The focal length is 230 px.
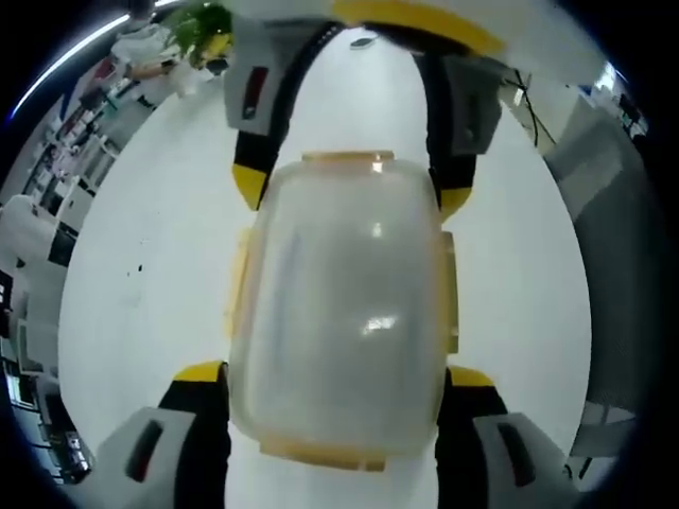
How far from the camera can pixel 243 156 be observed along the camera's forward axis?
10.1 cm

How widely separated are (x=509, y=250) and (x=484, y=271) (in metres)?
0.042

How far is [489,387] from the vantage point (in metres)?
0.069

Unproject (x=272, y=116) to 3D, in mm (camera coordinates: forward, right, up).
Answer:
(82, -29, 65)

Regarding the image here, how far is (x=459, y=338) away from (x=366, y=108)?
12.41 inches

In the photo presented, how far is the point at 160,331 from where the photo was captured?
0.191 meters

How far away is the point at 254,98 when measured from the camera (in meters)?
0.072

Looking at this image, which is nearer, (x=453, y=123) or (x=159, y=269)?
(x=453, y=123)

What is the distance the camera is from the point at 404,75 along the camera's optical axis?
1.026 feet

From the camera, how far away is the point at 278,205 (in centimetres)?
17.2

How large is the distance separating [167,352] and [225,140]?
0.320 m

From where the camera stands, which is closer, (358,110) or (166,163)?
(358,110)

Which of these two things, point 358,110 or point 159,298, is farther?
point 358,110

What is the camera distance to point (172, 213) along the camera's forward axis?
25.3 centimetres

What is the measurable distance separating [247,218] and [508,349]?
28.4 cm

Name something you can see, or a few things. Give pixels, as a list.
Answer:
- box [340,329]
- white counter [138,276]

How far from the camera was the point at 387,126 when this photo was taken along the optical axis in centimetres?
24.9

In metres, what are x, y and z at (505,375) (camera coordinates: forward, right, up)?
(0.133, 0.144, -0.097)
